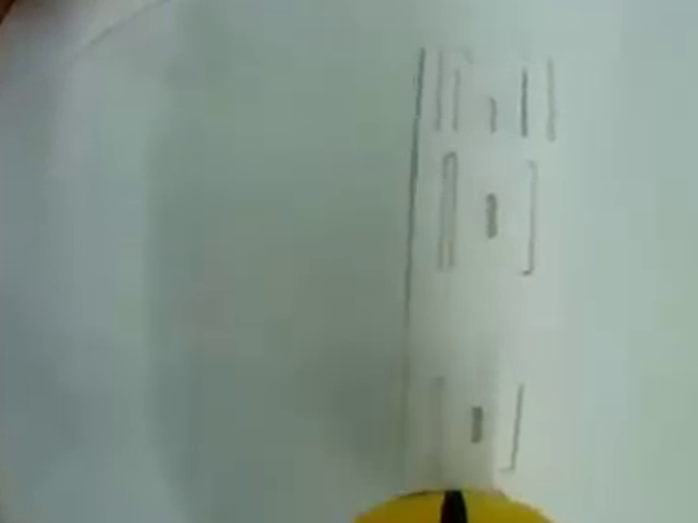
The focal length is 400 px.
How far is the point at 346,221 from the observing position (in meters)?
0.112

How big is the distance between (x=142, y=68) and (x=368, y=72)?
3.70 inches

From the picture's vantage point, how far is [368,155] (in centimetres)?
11.0

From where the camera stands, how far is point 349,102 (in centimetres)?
11.1

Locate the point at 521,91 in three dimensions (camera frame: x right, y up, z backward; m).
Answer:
(0.047, 0.051, -0.100)

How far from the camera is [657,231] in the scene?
92 millimetres

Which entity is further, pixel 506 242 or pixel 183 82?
pixel 183 82

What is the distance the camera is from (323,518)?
117 mm

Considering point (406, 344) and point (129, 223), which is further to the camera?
point (129, 223)

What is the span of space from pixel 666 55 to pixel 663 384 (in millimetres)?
114

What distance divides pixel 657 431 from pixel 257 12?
0.653 ft

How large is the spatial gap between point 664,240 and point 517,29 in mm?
81

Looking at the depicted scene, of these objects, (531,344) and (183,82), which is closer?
(531,344)

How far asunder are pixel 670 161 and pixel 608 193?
27 mm

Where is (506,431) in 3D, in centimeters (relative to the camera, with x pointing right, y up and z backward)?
(4.5, -5.0, -10.3)

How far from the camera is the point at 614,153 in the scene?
0.095 m

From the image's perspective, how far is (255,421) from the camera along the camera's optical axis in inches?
4.74

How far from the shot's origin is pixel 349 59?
11.1 centimetres

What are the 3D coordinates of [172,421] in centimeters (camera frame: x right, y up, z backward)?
(-6.8, -5.5, -12.8)

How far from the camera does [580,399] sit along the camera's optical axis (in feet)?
0.323

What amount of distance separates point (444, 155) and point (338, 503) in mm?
114
